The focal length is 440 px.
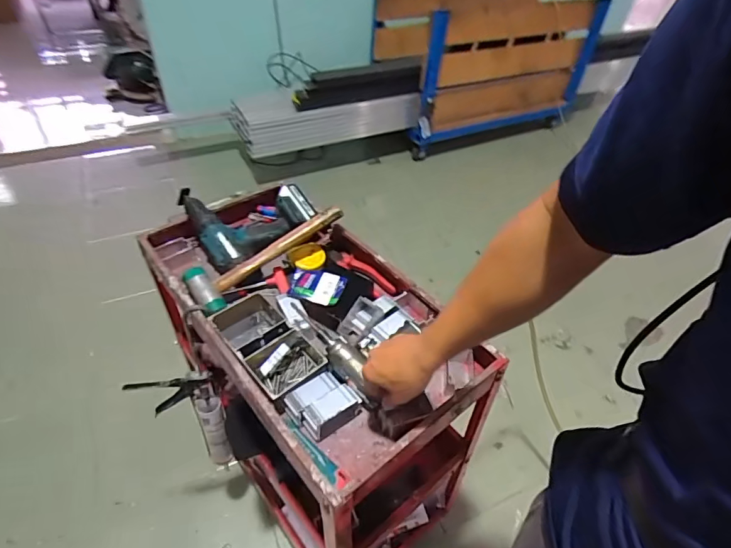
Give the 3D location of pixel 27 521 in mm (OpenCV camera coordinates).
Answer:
(-812, 595, 1064)

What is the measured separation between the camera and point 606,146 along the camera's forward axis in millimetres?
295

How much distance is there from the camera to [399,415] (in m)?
0.659

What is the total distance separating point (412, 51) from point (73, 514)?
2.460 m

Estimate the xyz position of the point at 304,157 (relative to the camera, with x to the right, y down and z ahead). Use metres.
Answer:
(-0.323, -0.614, 2.337)

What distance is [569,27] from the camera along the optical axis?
7.823 feet

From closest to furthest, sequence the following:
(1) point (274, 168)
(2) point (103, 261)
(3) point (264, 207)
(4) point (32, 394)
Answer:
(3) point (264, 207), (4) point (32, 394), (2) point (103, 261), (1) point (274, 168)

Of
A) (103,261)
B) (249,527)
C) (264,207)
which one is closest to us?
(264,207)

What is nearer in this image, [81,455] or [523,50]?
[81,455]

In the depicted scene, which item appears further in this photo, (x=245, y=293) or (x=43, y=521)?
(x=43, y=521)

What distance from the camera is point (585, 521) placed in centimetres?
38.9

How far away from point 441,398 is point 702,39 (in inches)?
23.59

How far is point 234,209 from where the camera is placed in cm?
98.6

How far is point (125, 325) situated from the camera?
5.334ft

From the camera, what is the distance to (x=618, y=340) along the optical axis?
5.369ft

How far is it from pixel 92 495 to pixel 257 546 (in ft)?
1.474

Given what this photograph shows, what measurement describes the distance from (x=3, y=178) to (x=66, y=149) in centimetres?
30.6

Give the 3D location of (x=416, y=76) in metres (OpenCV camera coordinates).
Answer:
(0.248, -0.955, 2.144)

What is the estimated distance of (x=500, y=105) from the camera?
252.2 cm

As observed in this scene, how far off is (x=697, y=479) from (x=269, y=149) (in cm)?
204.7

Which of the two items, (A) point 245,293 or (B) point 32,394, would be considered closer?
(A) point 245,293

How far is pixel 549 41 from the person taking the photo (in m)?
2.404

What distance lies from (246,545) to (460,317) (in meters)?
0.979
